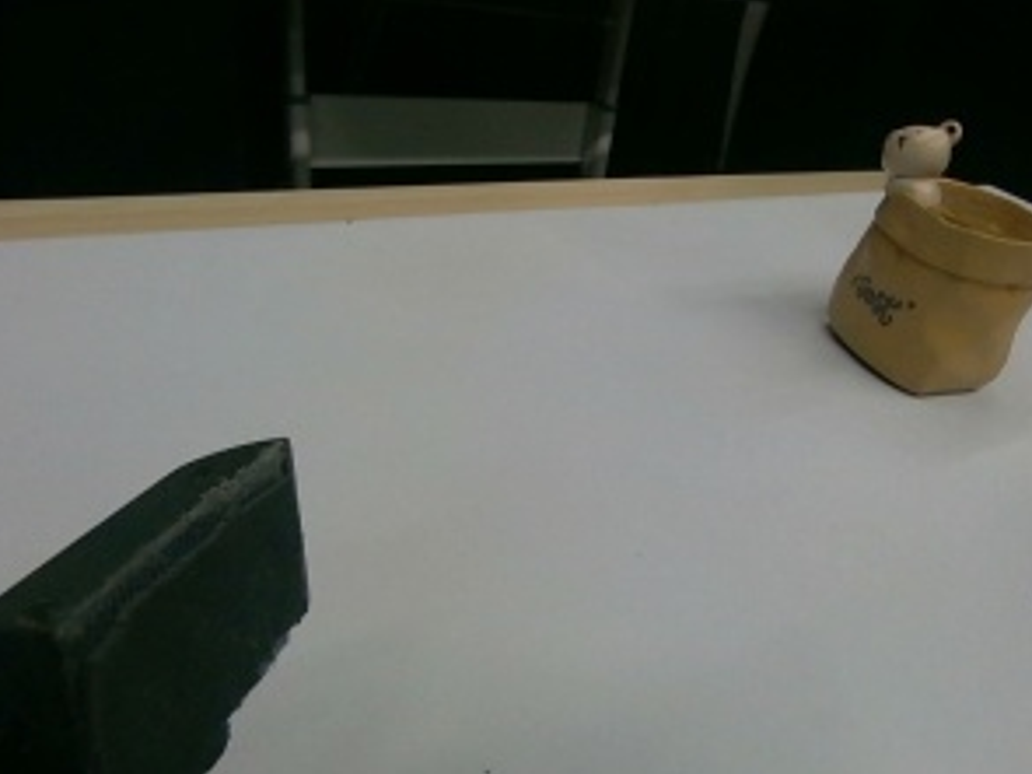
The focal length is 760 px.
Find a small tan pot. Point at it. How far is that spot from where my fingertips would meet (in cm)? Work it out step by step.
Where the fingertips would meet: pixel (670, 467), depth ≈ 11.4 cm
Small tan pot: pixel (946, 267), depth ≈ 31.1 cm
Ahead = object depth − fingertip depth = 31.1 − 11.4 = 19.7 cm
Right of the fingertips ≈ 13.1 cm
Down from the fingertips ≈ -6.9 cm
Total distance = √(ahead² + right² + down²) = √(19.7² + 13.1² + (-6.9)²) = 24.6 cm
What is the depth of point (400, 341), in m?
0.31
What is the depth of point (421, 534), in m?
0.23
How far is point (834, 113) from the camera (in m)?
1.60
